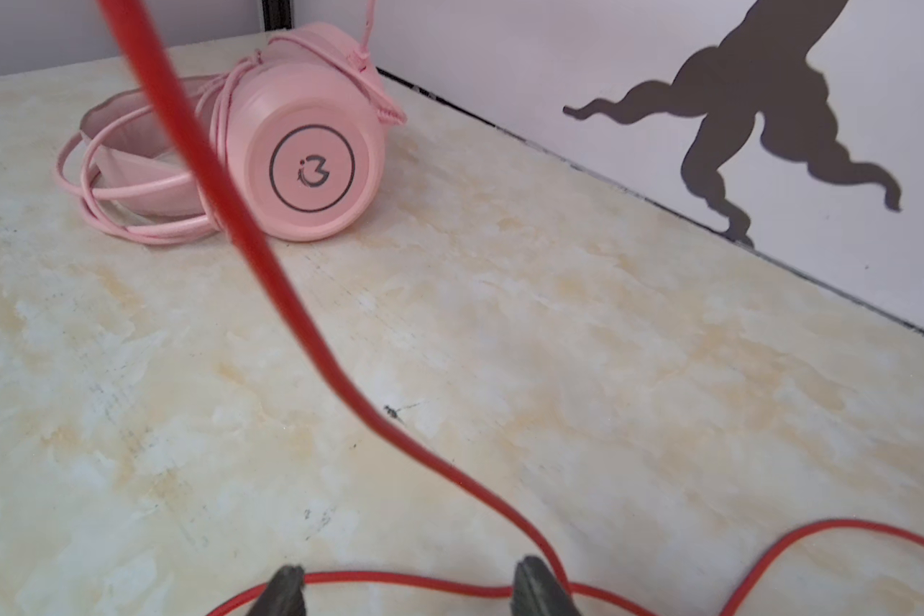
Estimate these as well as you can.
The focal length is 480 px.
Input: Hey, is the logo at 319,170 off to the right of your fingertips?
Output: No
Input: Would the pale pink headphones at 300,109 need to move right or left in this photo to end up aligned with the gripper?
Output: Right
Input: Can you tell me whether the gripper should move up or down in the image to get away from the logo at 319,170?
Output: Down
